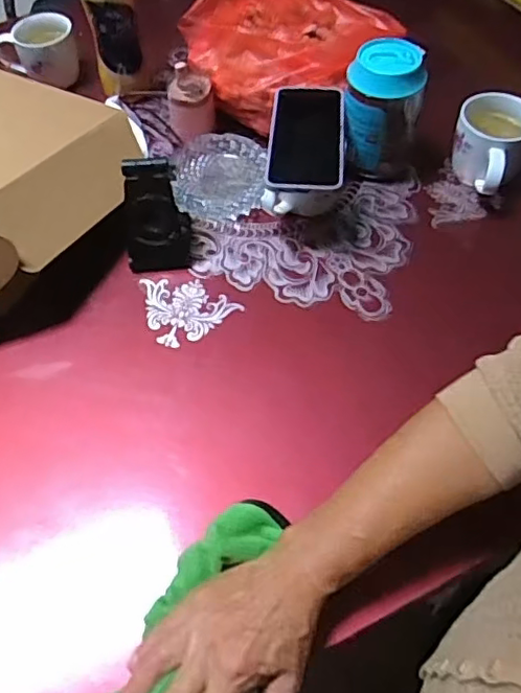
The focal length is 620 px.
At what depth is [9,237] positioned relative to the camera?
1.822 ft

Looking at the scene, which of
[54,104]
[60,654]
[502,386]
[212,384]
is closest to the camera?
[502,386]

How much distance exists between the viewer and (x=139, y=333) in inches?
24.50

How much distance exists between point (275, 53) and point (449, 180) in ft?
0.822

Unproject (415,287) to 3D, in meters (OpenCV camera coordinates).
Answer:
(0.159, -0.064, 0.655)

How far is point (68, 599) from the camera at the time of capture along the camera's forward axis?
1.699 ft

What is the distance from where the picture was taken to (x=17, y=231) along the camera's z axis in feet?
1.841

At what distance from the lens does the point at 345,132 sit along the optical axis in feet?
2.274

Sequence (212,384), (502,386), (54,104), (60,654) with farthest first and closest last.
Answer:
1. (54,104)
2. (212,384)
3. (60,654)
4. (502,386)

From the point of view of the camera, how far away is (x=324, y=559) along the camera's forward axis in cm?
45.7

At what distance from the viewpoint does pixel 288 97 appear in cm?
65.6

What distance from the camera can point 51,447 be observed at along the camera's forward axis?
0.560 m

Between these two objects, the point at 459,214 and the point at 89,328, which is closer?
the point at 89,328

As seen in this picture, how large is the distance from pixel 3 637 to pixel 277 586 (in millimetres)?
218

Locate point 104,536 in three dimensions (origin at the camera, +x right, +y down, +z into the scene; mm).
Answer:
(-131, 155, 540)

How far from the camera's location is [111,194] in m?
0.638

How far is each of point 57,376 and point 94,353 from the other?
42mm

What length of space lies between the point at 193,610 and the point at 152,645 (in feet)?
0.118

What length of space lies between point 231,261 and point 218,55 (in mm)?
284

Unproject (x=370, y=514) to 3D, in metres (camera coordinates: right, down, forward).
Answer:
(0.074, 0.111, 0.453)

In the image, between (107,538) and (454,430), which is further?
(107,538)

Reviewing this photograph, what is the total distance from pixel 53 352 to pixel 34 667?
26.2 centimetres

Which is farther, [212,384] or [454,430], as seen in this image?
[212,384]
